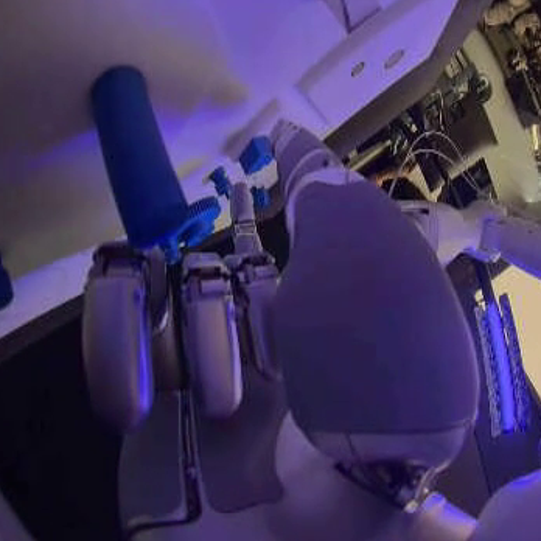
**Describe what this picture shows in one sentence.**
A robotic hand with pale, segmented fingers is beside a long blue cylinder and a few small blue parts on a light surface, all under purplish lighting.

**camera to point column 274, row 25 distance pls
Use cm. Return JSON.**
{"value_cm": 6.4}

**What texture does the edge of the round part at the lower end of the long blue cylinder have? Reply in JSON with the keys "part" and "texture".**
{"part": "round blue end piece", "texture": "ridged"}

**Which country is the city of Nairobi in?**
Kenya

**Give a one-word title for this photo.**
Robotics

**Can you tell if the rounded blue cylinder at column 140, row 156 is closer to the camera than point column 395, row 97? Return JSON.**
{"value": true}

